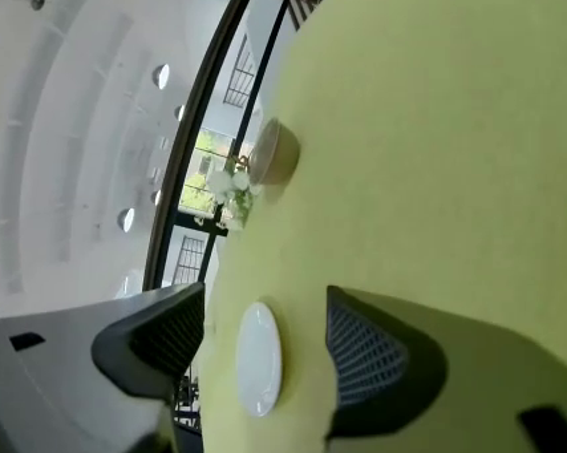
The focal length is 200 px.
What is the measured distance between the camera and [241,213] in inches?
18.09

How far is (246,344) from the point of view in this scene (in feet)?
0.996

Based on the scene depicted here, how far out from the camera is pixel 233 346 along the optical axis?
0.381 m

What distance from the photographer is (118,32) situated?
189.9cm

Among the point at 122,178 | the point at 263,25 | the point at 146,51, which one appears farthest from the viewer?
the point at 122,178

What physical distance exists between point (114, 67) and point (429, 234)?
198.60 inches

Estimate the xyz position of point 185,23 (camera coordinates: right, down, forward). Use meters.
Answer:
(-1.774, -3.752, 2.306)

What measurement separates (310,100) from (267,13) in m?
2.714

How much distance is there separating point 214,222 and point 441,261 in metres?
0.754

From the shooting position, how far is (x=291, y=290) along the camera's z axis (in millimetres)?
244

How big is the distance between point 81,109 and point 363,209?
459.4 centimetres

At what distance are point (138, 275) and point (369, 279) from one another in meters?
6.492

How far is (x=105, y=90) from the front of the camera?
2.456 m

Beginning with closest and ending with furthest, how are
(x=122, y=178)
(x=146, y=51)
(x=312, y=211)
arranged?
1. (x=312, y=211)
2. (x=146, y=51)
3. (x=122, y=178)

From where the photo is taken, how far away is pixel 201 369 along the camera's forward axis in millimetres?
583

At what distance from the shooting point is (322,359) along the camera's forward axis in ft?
0.567

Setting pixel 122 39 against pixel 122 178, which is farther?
pixel 122 178

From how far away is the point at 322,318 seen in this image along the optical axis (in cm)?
18.7

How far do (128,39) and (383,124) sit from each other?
514.3 centimetres

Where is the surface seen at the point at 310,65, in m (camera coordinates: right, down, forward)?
(0.060, -0.311, 0.318)

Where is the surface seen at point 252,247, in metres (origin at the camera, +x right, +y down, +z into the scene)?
(-0.060, 0.043, 0.397)

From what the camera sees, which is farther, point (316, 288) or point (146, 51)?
point (146, 51)
